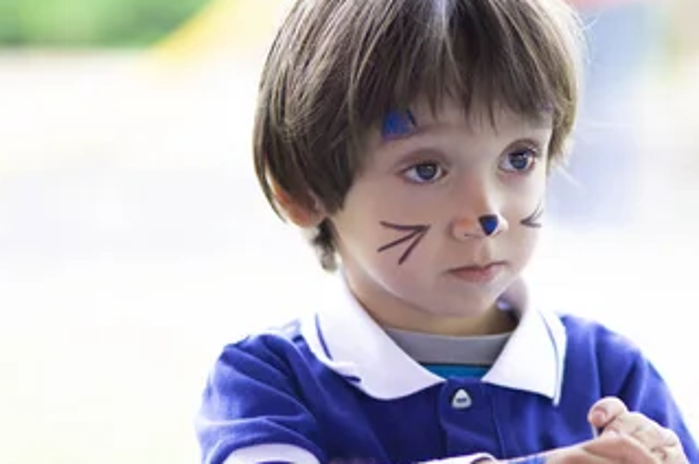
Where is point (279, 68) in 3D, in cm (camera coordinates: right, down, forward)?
(-5, -11, 242)

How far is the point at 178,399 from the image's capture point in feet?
22.6

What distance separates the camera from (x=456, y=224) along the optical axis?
2194 millimetres

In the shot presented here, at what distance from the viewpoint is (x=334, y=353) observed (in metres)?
2.32

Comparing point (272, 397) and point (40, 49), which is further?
point (40, 49)

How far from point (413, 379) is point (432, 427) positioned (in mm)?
34

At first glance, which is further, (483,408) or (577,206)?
(577,206)

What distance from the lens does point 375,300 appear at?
2.39 meters

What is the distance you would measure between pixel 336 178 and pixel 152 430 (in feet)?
13.8

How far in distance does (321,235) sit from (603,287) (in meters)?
6.33

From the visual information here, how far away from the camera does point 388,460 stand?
229cm

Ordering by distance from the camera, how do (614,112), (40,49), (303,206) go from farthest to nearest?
1. (40,49)
2. (614,112)
3. (303,206)

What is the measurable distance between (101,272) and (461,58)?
756cm

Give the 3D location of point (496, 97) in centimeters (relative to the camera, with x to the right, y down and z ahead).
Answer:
(9, -8, 221)

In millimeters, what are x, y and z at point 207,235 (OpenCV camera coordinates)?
(-429, 10, 11246)

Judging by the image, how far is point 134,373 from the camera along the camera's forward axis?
730cm

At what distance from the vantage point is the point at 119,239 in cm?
1105

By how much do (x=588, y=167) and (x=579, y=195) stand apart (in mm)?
215

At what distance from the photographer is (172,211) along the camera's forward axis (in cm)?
1232

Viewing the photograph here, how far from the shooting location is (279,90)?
241 cm

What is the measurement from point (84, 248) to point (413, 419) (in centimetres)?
839

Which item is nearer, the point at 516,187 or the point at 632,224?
the point at 516,187

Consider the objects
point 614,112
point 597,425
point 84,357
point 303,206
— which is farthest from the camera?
point 614,112
